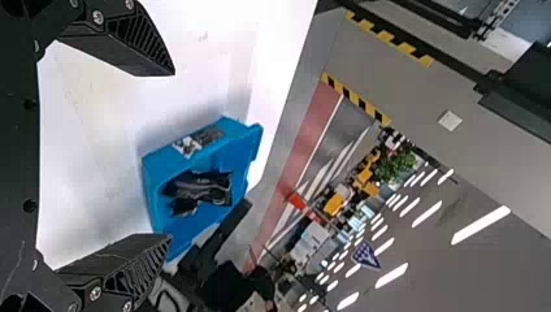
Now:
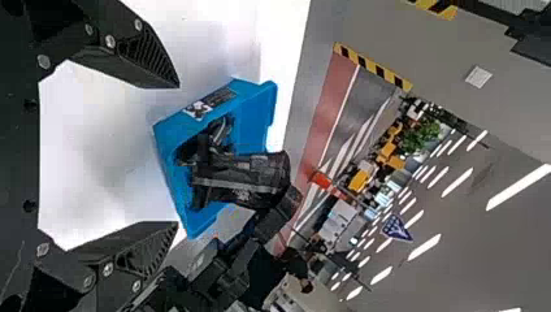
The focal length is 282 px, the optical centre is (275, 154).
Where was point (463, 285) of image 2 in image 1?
out of view
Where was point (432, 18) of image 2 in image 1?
[411, 62]
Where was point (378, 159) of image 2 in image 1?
[355, 184]
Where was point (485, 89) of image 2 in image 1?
[455, 132]
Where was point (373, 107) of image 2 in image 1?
[353, 134]
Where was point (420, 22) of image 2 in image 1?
[401, 66]
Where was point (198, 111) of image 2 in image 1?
[186, 147]
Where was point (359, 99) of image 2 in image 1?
[341, 125]
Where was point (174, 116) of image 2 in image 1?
[163, 149]
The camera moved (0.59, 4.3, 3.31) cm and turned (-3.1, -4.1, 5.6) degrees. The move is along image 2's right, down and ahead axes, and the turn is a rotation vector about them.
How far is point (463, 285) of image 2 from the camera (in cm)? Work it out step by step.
Match in image 1: out of view, so can't triangulate
Estimated depth ≈ 342.4 cm
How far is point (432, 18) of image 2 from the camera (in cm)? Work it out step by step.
Match in image 1: (411, 62)
Lens distortion: small
Without the rotation = (411, 62) rotated by (3.1, 4.1, -5.6) degrees = (429, 26)
Shift in y = 26 - 18 = 8 px, too small to triangulate
Estimated depth ≈ 199.5 cm
